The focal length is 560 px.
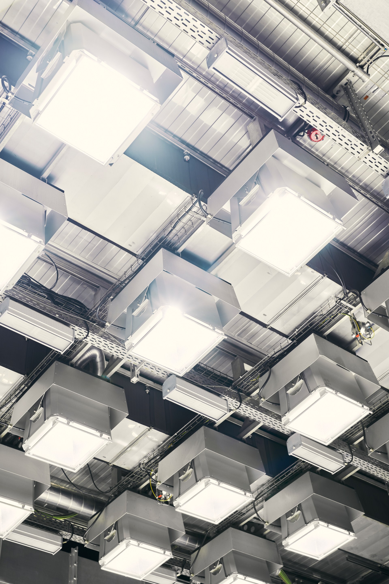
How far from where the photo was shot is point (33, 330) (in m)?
4.67

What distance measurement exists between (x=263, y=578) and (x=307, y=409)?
9.05 ft

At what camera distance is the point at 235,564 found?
6.58m

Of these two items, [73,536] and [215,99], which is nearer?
[215,99]

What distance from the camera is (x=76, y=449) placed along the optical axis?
5270mm

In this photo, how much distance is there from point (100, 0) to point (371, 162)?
239 cm

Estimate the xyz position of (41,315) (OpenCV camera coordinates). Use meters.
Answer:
(-1.28, 0.20, 4.66)

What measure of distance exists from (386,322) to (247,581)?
11.9 feet

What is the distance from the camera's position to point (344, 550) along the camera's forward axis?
8.02m

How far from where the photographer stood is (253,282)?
5215 millimetres

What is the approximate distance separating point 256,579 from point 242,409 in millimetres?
2385

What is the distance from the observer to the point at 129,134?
148 inches

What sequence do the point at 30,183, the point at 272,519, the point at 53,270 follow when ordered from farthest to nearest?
1. the point at 272,519
2. the point at 53,270
3. the point at 30,183

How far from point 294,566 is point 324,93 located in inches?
270

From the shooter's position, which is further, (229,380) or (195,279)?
(229,380)

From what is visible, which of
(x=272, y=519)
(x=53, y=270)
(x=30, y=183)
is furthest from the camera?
(x=272, y=519)

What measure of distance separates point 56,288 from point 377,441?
12.6 feet

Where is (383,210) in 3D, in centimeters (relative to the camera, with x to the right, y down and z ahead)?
(177, -77, 521)

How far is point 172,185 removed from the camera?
4477 mm

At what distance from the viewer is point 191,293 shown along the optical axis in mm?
4586

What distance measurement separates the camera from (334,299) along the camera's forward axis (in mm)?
5316

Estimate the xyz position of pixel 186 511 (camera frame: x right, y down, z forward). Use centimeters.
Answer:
(-9, 237, 602)
